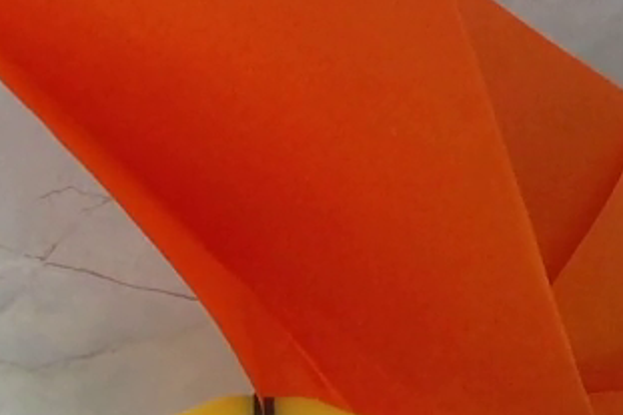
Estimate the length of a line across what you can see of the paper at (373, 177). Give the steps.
Real span ≈ 7.1 cm
Opposite edges: (214, 318), (536, 34)
Span in pixels = sqrt((536 - 214)^2 + (318 - 34)^2) = 429 px
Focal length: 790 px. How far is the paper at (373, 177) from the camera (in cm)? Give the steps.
Depth = focal length * real span / span in pixels = 790 * 7.1 / 429 = 13.1 cm
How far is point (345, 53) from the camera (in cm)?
12.6
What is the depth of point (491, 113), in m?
0.13
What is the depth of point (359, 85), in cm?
12.5
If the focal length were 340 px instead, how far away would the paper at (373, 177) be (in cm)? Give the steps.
Depth = focal length * real span / span in pixels = 340 * 7.1 / 429 = 5.6 cm
